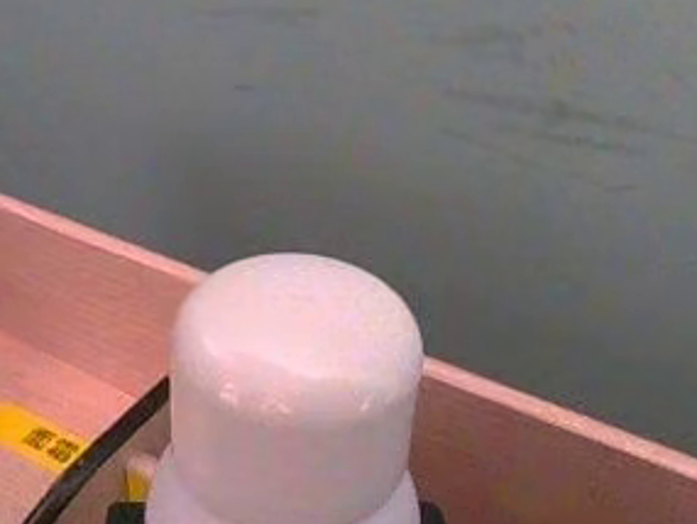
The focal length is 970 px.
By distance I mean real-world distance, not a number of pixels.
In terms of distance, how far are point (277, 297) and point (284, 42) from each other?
0.205m

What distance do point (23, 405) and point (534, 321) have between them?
16.7cm

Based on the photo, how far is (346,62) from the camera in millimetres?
312

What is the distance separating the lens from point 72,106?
0.379 m

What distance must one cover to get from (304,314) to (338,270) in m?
0.012

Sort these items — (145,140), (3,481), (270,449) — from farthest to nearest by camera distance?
(145,140), (3,481), (270,449)

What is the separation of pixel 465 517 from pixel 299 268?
0.429ft

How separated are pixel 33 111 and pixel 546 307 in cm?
22.1

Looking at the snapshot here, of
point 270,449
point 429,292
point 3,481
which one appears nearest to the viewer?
point 270,449

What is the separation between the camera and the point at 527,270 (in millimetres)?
321

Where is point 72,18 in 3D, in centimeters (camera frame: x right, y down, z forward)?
(-10.5, -9.3, 35.6)

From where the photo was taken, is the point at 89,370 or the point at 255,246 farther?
the point at 255,246

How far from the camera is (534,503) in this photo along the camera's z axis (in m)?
0.231

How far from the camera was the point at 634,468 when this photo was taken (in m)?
0.213

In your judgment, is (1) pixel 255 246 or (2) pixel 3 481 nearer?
(2) pixel 3 481

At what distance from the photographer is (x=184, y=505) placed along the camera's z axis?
0.134m

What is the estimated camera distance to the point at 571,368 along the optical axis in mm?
332

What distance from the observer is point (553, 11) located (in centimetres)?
27.3

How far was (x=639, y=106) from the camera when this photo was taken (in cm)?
27.7

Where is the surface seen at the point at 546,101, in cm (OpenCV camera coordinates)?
(5.7, -4.7, 28.8)

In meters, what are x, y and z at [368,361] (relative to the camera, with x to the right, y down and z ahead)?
(0.002, 0.012, 0.122)

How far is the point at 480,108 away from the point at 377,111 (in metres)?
0.035
